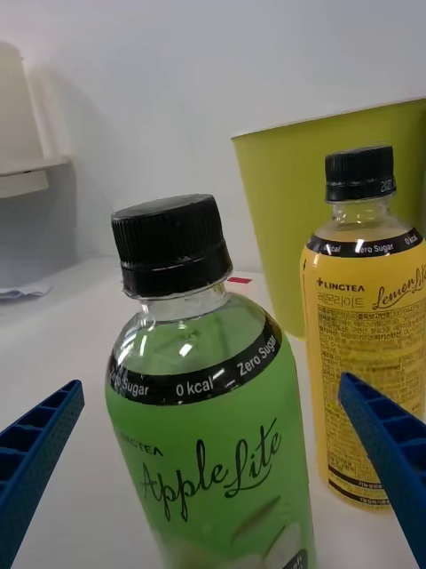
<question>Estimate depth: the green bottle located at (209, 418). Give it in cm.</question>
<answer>I'd say 8.8 cm.</answer>
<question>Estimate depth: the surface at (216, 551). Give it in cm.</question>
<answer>I'd say 10.3 cm.</answer>
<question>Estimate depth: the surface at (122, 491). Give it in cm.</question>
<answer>I'd say 25.6 cm.</answer>
